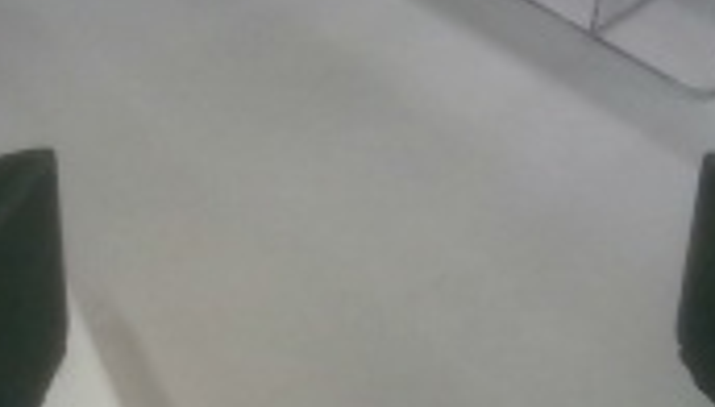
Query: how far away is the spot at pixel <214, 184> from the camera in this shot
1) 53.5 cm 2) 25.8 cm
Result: 2
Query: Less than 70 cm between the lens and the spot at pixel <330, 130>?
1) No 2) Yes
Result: 2
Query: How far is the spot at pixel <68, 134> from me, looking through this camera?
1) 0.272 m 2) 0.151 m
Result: 1
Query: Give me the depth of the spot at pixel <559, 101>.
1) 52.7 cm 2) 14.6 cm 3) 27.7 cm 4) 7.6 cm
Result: 3
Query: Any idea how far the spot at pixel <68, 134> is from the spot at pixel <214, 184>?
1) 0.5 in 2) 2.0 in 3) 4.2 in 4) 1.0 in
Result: 2
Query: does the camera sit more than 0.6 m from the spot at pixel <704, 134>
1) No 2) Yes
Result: 1
